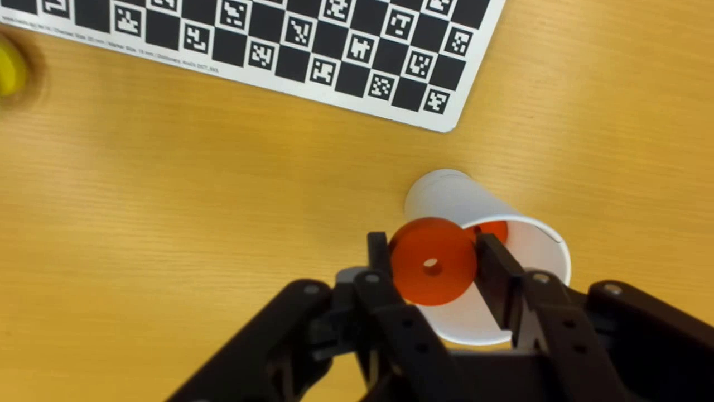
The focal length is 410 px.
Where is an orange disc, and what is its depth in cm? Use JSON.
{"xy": [433, 240], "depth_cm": 16.1}
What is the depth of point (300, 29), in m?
0.255
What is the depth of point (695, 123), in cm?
31.2
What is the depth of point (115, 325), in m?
0.354
